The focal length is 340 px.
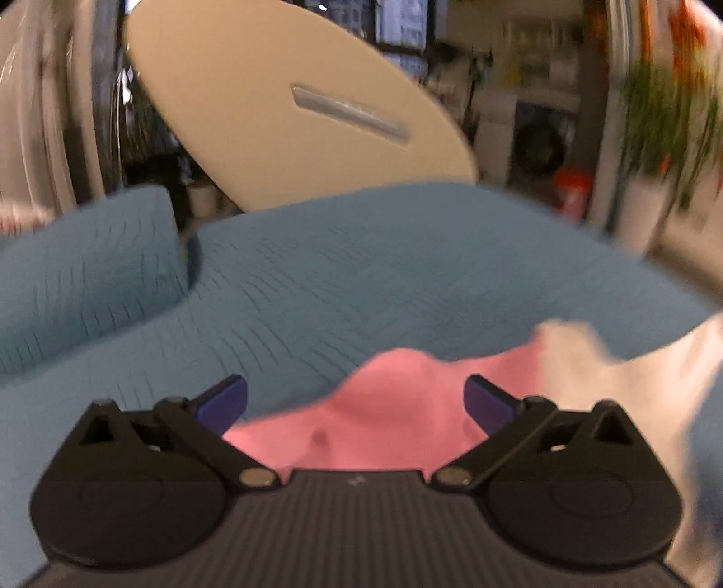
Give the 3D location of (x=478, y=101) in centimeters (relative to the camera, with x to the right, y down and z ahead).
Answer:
(108.1, -180.3, 245.9)

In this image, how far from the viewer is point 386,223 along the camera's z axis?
0.574 m

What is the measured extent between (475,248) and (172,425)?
50.0cm

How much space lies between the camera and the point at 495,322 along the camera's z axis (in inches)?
13.62

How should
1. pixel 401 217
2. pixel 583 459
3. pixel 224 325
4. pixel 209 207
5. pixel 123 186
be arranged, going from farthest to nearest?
pixel 209 207
pixel 123 186
pixel 401 217
pixel 224 325
pixel 583 459

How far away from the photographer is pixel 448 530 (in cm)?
4.6

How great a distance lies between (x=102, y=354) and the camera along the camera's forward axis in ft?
1.031

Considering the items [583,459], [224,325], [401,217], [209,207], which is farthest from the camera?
[209,207]

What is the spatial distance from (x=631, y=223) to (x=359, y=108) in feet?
6.001

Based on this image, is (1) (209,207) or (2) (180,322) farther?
(1) (209,207)

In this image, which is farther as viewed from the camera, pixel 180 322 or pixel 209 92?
pixel 209 92

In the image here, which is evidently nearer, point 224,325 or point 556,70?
point 224,325

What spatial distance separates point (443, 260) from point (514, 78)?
9.516 ft

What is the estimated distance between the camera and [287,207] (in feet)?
2.144

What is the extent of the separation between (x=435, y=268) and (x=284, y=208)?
356 mm

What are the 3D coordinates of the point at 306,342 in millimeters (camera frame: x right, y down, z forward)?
(-49, 38, 317)

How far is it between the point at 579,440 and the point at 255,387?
0.252 meters

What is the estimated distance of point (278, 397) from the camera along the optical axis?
10.23 inches

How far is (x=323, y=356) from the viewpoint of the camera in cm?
30.2

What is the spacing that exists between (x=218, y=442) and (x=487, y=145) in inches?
123.39

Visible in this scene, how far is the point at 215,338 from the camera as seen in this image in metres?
0.323

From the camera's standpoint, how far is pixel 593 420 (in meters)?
0.069

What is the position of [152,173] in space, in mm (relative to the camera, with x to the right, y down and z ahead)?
(-1069, -676, 1411)
